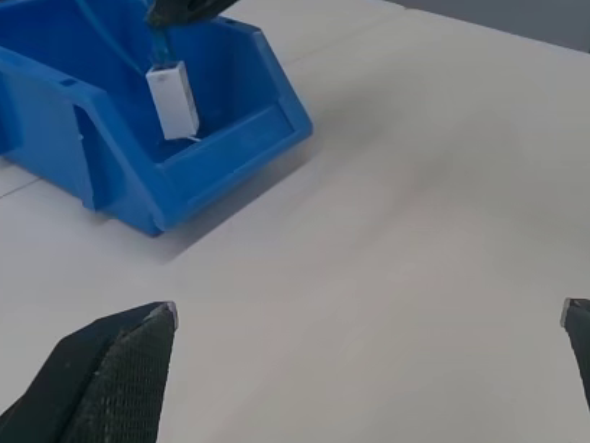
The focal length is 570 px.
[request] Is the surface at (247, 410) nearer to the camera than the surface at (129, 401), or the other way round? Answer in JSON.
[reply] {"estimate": "surface at (129, 401)"}
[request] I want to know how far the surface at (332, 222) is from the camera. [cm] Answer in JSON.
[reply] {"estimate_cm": 31.6}
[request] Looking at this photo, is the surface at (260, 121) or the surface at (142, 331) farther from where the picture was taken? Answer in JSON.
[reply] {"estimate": "surface at (260, 121)"}
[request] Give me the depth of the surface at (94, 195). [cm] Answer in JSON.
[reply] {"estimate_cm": 29.0}
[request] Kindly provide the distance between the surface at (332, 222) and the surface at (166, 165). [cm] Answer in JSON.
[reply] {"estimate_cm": 9.7}
